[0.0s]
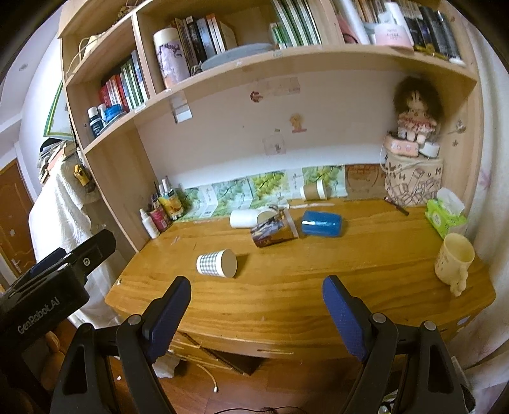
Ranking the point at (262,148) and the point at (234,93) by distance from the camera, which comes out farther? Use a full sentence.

Ranking the point at (262,148) and the point at (234,93) by depth, the farther comes out as the point at (262,148).

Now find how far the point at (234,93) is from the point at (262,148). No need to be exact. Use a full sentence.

The point at (234,93) lies at a distance from the point at (262,148) of about 22 cm.

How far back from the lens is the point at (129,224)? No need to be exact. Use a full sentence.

In camera coordinates, the point at (129,224) has a depth of 65 cm.

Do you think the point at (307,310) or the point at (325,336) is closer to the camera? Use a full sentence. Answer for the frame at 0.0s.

When the point at (307,310) and the point at (325,336) are compared by distance to the camera, the closer is the point at (325,336).

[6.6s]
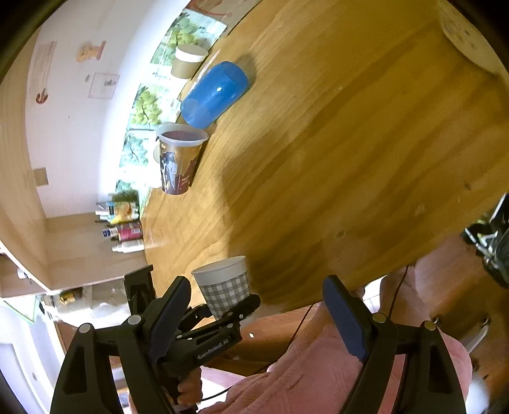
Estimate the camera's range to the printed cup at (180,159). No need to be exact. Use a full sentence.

From where the picture was taken, the printed cup at (180,159) is about 28 cm away.

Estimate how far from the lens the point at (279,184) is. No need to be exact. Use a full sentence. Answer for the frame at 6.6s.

The point at (279,184) has a depth from the camera of 23 cm.

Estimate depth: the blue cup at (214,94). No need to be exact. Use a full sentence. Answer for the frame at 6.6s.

From where the picture was taken, the blue cup at (214,94) is about 22 cm away.

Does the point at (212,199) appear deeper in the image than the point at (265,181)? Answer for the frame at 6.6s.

yes

